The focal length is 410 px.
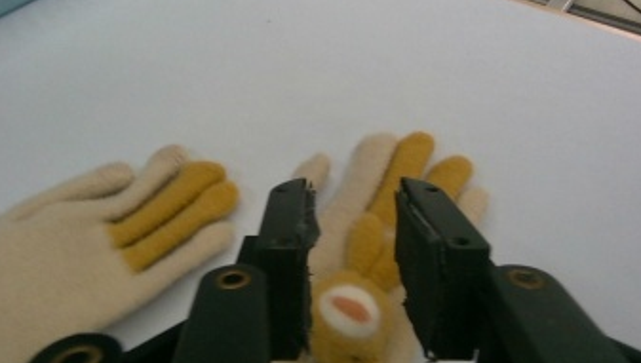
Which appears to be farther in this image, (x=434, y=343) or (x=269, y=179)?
(x=269, y=179)

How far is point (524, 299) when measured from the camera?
66 mm

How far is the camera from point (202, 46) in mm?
307

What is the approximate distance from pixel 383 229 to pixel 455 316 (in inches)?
4.73

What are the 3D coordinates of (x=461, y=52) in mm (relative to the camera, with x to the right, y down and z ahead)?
(100, -92, 296)

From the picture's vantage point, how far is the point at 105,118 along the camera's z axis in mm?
267

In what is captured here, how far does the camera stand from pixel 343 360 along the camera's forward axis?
0.533 ft

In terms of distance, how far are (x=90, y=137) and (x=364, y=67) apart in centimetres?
18.5

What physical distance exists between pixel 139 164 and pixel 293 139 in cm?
9.3

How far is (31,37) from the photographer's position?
0.318 m

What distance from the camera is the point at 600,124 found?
25.5cm

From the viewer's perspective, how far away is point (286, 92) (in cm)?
27.7

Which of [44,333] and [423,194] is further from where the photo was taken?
[44,333]

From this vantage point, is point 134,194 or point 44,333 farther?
point 134,194

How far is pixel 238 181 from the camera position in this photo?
0.775 feet

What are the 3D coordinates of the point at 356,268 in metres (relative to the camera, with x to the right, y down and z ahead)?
(0.016, 0.039, 0.185)

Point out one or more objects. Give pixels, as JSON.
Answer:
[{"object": "small orange plush ornament", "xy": [349, 320]}]

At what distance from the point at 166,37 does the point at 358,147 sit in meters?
0.183
